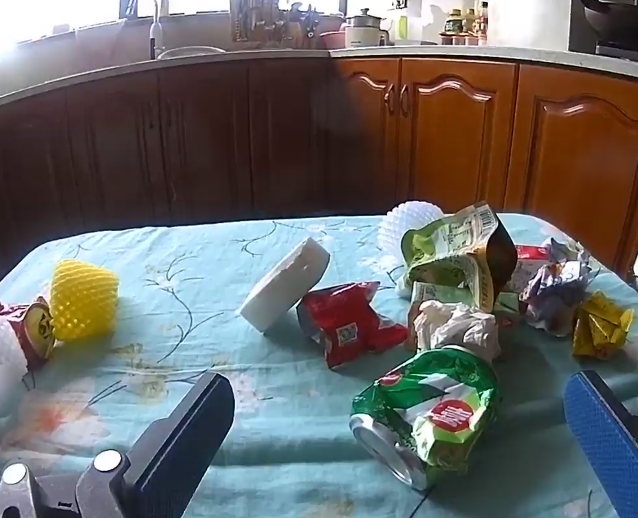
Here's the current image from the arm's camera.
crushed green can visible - Y
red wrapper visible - Y
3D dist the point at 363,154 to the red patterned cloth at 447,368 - not in view
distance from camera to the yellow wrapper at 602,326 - 27cm
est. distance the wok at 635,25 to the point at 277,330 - 113cm
